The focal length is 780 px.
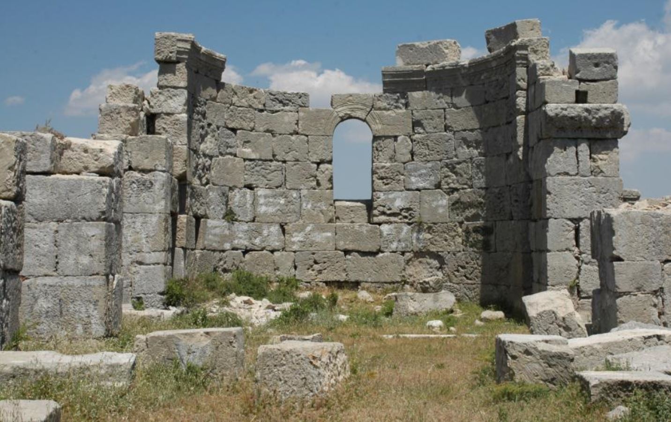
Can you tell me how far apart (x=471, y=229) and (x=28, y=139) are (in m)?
9.54

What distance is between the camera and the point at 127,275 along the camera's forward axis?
1362 centimetres

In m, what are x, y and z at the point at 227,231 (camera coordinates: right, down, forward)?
(-2.22, 0.42, 16.05)

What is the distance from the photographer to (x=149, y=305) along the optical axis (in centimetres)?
1359

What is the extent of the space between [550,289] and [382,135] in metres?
5.54

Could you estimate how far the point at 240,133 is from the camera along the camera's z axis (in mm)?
16422

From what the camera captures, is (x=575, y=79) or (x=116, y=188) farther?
(x=575, y=79)

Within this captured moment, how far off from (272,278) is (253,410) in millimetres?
9879

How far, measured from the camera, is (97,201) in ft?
31.4

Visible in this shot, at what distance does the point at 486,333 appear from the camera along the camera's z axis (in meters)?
12.1

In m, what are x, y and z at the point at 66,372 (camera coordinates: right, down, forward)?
(-2.23, 1.34, 6.50)

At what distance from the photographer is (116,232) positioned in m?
10.2

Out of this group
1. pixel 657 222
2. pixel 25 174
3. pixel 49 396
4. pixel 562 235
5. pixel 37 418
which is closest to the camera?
pixel 37 418

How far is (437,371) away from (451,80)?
359 inches

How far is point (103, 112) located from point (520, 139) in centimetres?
760

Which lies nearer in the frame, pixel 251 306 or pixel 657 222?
pixel 657 222

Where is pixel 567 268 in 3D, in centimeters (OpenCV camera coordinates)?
(385, 96, 1298)

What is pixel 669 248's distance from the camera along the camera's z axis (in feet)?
32.9

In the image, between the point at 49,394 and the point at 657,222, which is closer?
the point at 49,394

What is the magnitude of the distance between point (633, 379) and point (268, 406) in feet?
9.76

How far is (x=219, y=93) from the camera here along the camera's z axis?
1616cm

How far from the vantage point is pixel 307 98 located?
16969mm

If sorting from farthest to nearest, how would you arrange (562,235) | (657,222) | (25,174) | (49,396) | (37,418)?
1. (562,235)
2. (657,222)
3. (25,174)
4. (49,396)
5. (37,418)
